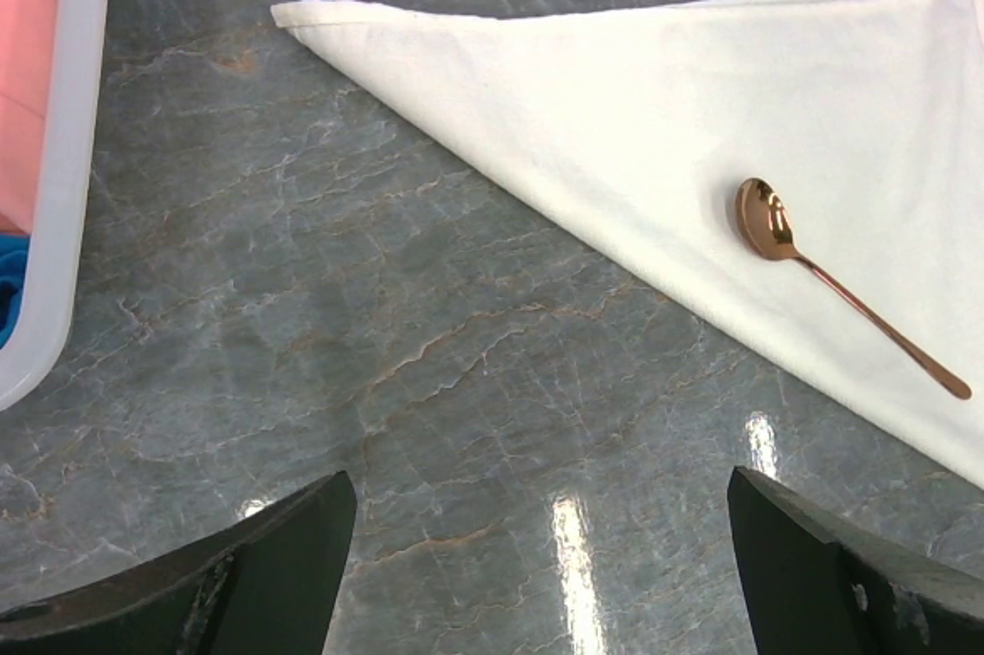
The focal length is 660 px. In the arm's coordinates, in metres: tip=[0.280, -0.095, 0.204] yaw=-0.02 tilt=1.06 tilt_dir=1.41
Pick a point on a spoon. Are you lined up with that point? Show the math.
Spoon: at (763, 219)
Where the gripper would land, going straight down: (446, 501)
Gap right in the picture: about 0.175 m
Gap up in the picture: about 0.162 m
Picture right, in the arm's axes = (cos(yaw), sin(yaw)) = (cos(-0.02), sin(-0.02)) = (1.000, -0.020)
Picture up, in the arm's axes = (-sin(yaw), cos(yaw)) = (0.020, 1.000)
Move = gap right * picture right + gap up * picture up = 0.175 * (1.000, -0.020) + 0.162 * (0.020, 1.000) = (0.178, 0.159) m
Target = tip + move = (0.280, -0.095) + (0.178, 0.159) = (0.458, 0.064) m
Distance to move = sqrt(0.178^2 + 0.159^2) = 0.239 m
Lined up (within 0.02 m)? 0.239 >= 0.02, so no
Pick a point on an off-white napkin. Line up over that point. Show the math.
Off-white napkin: at (625, 121)
Where the gripper would land, going straight down: (446, 501)
Gap right in the picture: about 0.098 m
Gap up in the picture: about 0.221 m
Picture right, in the arm's axes = (cos(yaw), sin(yaw)) = (cos(-0.02), sin(-0.02)) = (1.000, -0.020)
Picture up, in the arm's axes = (-sin(yaw), cos(yaw)) = (0.020, 1.000)
Move = gap right * picture right + gap up * picture up = 0.098 * (1.000, -0.020) + 0.221 * (0.020, 1.000) = (0.102, 0.219) m
Target = tip + move = (0.280, -0.095) + (0.102, 0.219) = (0.382, 0.124) m
Distance to move = sqrt(0.102^2 + 0.219^2) = 0.242 m
Lined up already (within 0.02 m)? 0.242 >= 0.02, so no
